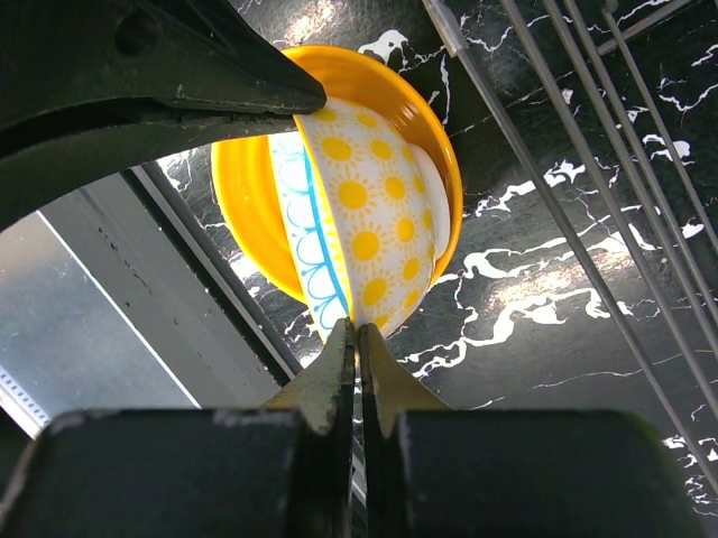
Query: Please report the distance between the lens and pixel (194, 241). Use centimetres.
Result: 35.4 centimetres
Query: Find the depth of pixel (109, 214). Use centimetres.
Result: 36.7 centimetres
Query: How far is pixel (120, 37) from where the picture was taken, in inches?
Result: 2.7 inches
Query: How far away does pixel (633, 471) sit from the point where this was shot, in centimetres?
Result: 3.0 centimetres
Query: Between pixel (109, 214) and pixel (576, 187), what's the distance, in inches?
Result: 13.9 inches
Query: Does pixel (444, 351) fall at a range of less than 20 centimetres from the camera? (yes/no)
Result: No
